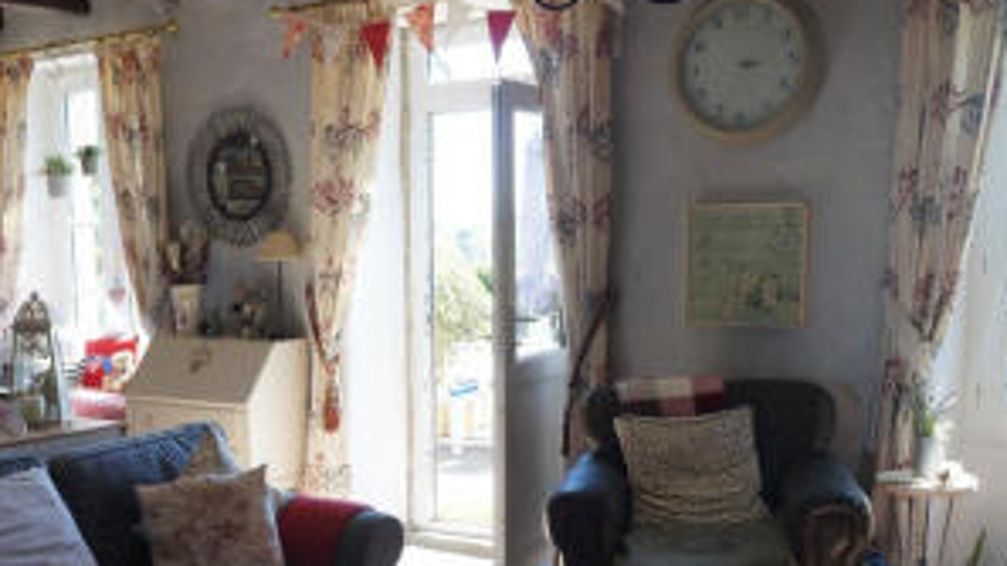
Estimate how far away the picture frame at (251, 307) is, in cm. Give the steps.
Edges: (249, 282), (249, 338)
Actual size ≈ 27.0 cm
Size in the image = 338 - 282 = 56 px
Focal length ≈ 1210 px
Depth = focal length * actual size / size in the image = 1210 * 27.0 / 56 = 583.4 cm
